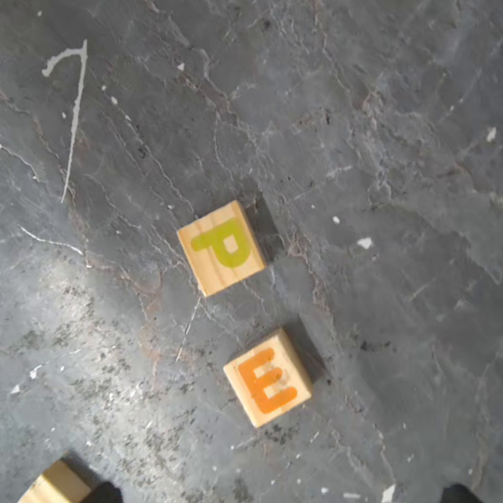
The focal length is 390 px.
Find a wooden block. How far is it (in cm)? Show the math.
Location: (217, 238)
Endpoints: (206, 216), (236, 282)
Span in the image = √((236 - 206)² + (282 - 216)²) = 72 px
Physical span ≈ 2.9 cm
Distance = focal length × physical span / span in the image = 390 × 2.9 / 72 = 15.7 cm
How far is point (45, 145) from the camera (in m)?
0.18
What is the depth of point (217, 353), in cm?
18.2
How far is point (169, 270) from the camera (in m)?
0.18
